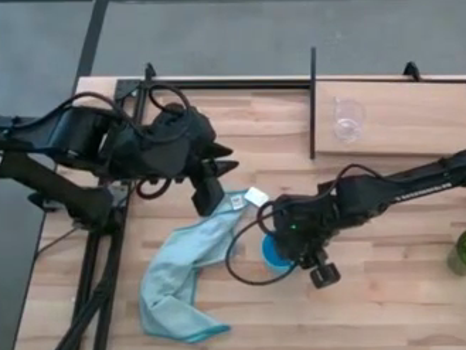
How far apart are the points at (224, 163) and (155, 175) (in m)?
0.112
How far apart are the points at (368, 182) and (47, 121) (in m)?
0.466
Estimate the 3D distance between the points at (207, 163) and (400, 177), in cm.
29.8
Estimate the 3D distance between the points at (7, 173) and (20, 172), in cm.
2.6
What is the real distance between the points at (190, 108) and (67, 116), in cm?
15.4
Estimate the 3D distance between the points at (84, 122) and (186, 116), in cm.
13.0
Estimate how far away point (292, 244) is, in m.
0.799
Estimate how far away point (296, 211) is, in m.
0.734
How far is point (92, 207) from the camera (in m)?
0.885
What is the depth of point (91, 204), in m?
0.890
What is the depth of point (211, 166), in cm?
66.1
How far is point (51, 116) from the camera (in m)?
0.567
